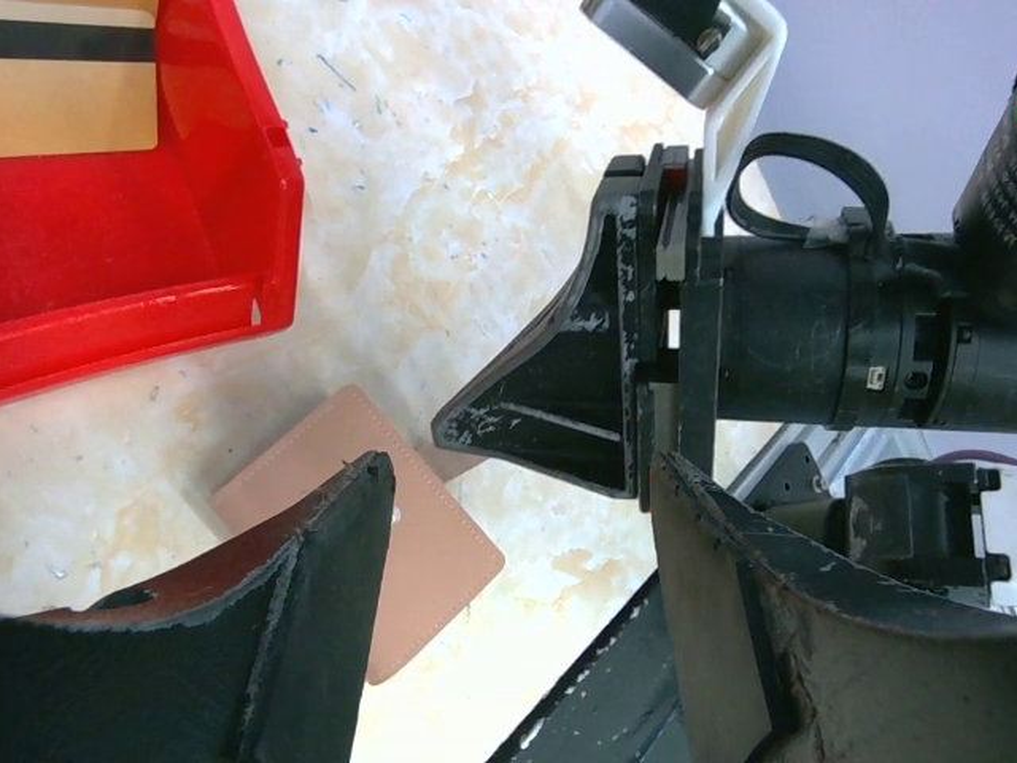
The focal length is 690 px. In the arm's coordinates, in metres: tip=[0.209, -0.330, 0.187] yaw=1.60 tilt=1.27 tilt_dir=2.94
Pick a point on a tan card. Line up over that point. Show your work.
Tan card: pixel (8, 97)
Going straight down, the gripper lands at: (269, 535)
Error right in the image ≈ -0.116 m
Error up in the image ≈ 0.138 m
Image right, in the arm's axes = (cos(yaw), sin(yaw)) = (cos(1.60), sin(1.60)) = (-0.029, 1.000)
Image up, in the arm's axes = (-sin(yaw), cos(yaw)) = (-1.000, -0.029)
Move = error right × image right + error up × image up = -0.116 × (-0.029, 1.000) + 0.138 × (-1.000, -0.029) = (-0.135, -0.120) m
New position = tip + move = (0.209, -0.330) + (-0.135, -0.120) = (0.074, -0.450) m
Distance to move = √((-0.135)² + (-0.120)²) = 0.181 m
Lined up before moving (within 0.02 m)? 0.181 ≥ 0.02, so no
